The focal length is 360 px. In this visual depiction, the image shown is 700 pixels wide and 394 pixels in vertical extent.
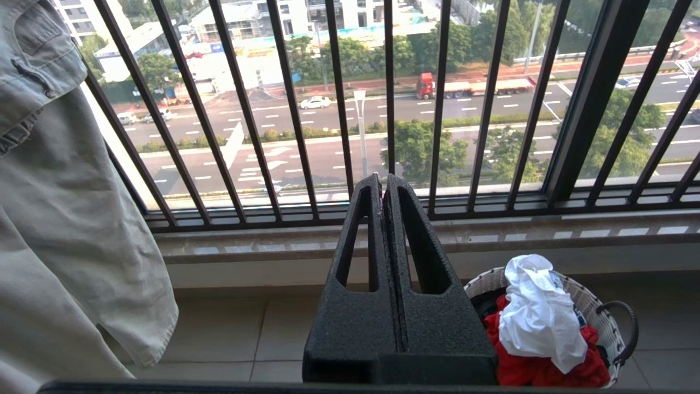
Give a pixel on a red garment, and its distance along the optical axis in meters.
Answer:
(538, 372), 0.757 meters

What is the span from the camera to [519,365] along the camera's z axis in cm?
76.3

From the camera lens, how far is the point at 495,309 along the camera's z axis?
2.648 feet

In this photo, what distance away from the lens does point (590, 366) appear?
72.4cm

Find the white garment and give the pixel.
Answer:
(538, 317)

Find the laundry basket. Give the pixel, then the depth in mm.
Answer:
(593, 306), 825 mm
